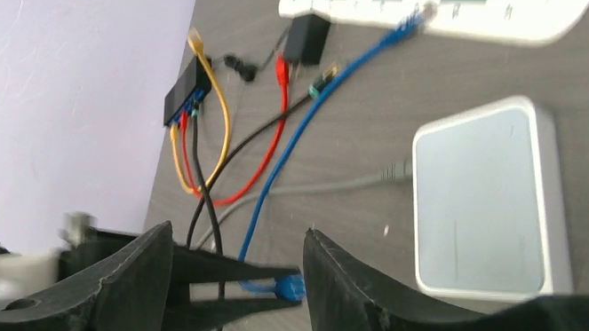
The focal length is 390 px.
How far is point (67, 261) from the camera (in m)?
0.185
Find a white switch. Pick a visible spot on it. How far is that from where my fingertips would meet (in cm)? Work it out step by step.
Where the fingertips would meet: pixel (233, 235), depth ~ 14.9 cm
White switch: pixel (489, 200), depth ~ 20.2 cm
Forward = object depth - fingertip depth = 20.2 - 14.9 = 5.3 cm
Right of the fingertips ~ 13.5 cm
Down from the fingertips ~ -1.2 cm
Distance = sqrt(forward**2 + right**2 + down**2) = sqrt(5.3**2 + 13.5**2 + (-1.2)**2) = 14.6 cm
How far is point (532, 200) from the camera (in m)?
0.185
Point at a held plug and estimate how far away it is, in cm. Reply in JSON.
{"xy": [290, 287], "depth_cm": 21.7}
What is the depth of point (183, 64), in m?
0.762
